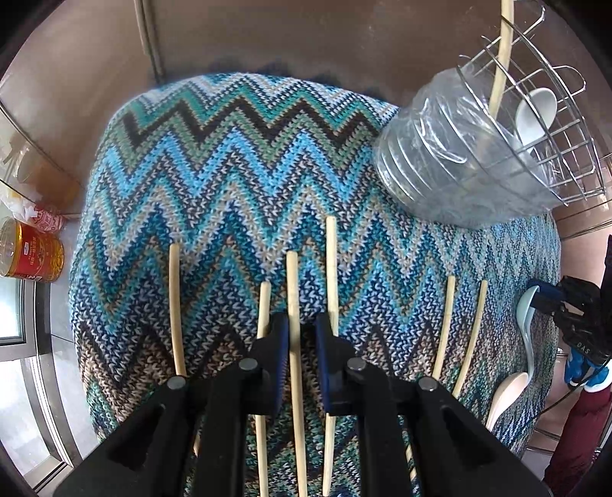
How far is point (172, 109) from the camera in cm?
12.2

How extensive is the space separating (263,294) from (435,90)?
0.138 meters

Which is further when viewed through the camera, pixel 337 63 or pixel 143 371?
pixel 337 63

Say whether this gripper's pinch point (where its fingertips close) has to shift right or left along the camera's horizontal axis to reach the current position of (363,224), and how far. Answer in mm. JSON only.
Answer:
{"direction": "right", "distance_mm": 37}

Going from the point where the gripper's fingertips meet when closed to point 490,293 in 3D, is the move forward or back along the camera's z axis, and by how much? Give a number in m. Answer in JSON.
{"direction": "forward", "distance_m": 0.030}

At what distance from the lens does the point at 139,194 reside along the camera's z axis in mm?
107

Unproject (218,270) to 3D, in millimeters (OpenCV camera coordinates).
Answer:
(-43, 6, 115)

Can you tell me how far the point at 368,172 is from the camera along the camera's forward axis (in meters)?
0.146

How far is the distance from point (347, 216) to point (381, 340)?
77 mm

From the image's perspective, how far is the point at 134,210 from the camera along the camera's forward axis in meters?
0.105

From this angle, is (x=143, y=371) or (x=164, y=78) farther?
(x=164, y=78)

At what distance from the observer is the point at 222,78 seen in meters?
0.135

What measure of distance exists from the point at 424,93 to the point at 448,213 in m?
0.076

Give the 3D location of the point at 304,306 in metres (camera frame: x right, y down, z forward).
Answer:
(0.001, 0.026, 0.123)

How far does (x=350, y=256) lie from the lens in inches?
5.26

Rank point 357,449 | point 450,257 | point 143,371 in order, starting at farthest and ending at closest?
1. point 450,257
2. point 357,449
3. point 143,371

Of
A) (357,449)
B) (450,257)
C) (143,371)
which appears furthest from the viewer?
(450,257)

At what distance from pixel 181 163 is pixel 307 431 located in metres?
0.176

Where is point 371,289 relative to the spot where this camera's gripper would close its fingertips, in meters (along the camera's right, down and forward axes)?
(0.040, -0.016, 0.003)

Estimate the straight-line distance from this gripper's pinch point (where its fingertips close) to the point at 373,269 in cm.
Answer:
5.1

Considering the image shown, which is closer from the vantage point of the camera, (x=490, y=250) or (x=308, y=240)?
(x=308, y=240)

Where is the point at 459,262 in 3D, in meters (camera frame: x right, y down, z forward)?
(0.122, 0.004, 0.155)

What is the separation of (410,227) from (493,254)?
111 mm

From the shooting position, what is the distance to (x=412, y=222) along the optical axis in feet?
0.487

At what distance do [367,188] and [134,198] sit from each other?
143mm

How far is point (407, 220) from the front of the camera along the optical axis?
148 millimetres

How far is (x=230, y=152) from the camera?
126mm
